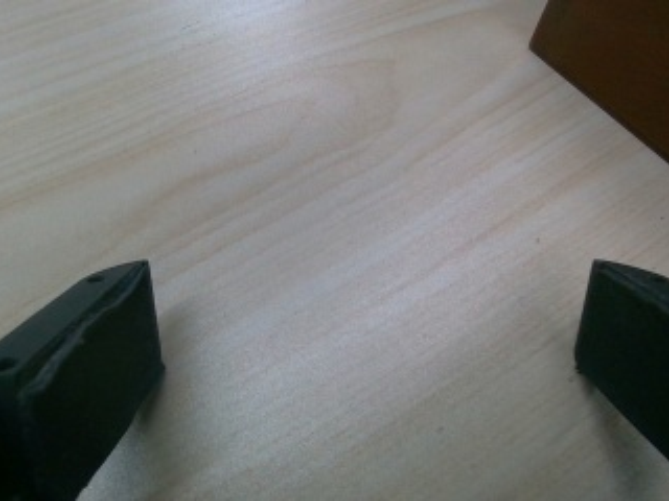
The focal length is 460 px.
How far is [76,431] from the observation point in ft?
0.20

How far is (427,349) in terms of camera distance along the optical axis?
3.96 inches

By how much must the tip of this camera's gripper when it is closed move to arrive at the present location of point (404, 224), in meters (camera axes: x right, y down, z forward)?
(0.011, -0.014, 0.002)

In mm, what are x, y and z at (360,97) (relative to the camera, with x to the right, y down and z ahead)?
(8, -46, 135)

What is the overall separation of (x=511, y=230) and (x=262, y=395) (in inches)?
2.84

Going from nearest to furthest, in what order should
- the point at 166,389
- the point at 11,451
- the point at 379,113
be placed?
the point at 11,451 → the point at 166,389 → the point at 379,113

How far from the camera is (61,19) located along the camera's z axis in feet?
0.49

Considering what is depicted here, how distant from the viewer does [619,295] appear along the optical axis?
7.9 centimetres

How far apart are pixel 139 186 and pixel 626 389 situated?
11.7 centimetres

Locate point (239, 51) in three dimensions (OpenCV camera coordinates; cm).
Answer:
(-3.0, -6.4, 14.4)

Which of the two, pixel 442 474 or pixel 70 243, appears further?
pixel 70 243

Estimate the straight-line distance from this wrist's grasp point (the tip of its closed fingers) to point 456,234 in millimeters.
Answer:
27

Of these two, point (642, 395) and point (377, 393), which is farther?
point (377, 393)

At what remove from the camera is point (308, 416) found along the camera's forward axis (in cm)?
9.4

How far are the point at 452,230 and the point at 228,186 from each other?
5.9 cm

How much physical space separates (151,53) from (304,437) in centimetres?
12.5

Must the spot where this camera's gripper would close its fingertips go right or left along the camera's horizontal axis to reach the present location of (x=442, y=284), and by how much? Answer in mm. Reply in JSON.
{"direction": "right", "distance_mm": 19}

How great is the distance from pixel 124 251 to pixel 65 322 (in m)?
0.05

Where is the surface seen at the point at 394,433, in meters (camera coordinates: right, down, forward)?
(0.012, 0.037, 0.092)

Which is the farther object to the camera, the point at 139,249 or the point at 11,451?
the point at 139,249

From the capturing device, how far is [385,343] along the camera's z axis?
0.10 m

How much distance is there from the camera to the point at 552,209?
0.12 meters

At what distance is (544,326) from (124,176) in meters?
0.11

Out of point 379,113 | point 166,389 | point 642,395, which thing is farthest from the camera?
point 379,113

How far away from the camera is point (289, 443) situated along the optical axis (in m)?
0.09

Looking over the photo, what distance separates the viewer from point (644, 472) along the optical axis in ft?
0.30

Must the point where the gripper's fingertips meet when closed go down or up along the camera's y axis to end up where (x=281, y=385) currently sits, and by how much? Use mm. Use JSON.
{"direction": "down", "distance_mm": 21}
